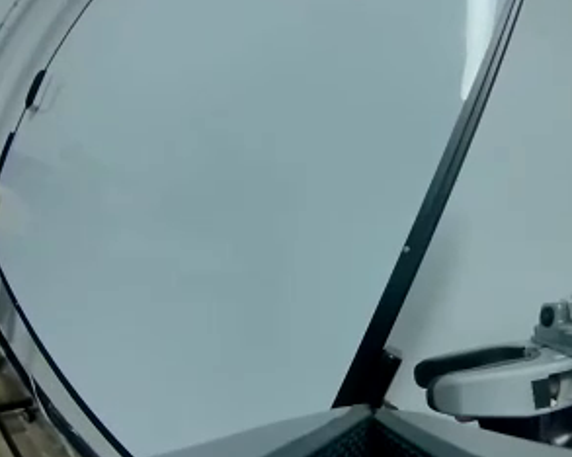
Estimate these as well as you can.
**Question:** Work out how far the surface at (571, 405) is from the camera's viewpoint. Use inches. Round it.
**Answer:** 4 in

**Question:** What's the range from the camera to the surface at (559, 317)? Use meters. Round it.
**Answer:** 0.16 m

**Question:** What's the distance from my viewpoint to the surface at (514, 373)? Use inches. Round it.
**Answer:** 5 in

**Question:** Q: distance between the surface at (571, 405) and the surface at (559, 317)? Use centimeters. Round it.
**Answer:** 7 cm

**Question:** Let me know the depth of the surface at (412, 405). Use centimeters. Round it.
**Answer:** 43 cm

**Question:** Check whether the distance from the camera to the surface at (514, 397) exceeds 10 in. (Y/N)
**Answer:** N

